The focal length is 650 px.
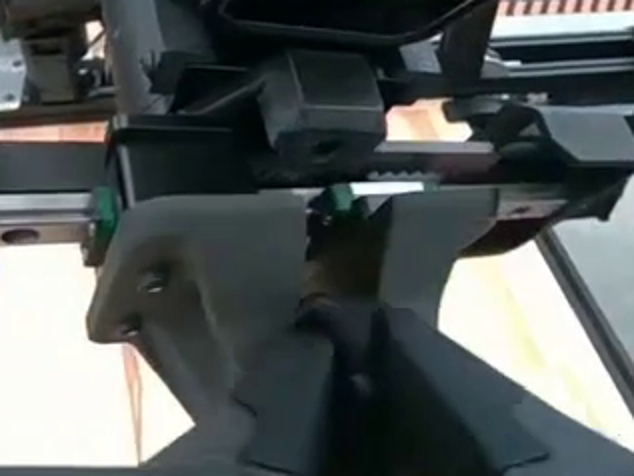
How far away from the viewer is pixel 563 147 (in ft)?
0.47

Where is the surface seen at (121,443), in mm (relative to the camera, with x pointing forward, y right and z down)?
(374, -114, 119)

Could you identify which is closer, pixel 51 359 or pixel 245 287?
pixel 245 287

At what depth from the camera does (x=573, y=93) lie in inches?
25.29

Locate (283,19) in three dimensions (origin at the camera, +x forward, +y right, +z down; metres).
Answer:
(0.118, -0.006, -0.040)

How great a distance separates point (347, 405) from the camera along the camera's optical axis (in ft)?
0.31

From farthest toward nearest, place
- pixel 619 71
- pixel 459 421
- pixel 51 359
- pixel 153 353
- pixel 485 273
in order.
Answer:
pixel 619 71, pixel 485 273, pixel 51 359, pixel 153 353, pixel 459 421

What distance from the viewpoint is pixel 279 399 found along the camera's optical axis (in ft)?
0.23

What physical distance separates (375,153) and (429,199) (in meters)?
0.02

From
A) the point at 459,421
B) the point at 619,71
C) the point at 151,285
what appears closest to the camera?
the point at 459,421

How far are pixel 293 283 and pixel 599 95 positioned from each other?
0.62m

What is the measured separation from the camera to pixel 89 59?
56.6 cm

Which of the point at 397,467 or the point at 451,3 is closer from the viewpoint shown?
the point at 397,467

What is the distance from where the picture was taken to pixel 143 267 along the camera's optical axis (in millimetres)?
109

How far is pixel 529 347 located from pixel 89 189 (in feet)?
1.23

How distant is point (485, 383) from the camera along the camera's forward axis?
76 mm

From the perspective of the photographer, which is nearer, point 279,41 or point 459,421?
point 459,421

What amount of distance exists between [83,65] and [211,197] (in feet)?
1.69

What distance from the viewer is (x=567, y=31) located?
68.3 centimetres

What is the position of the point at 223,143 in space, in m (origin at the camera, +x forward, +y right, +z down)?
(0.119, -0.017, -0.018)

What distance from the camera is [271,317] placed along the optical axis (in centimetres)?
11.5
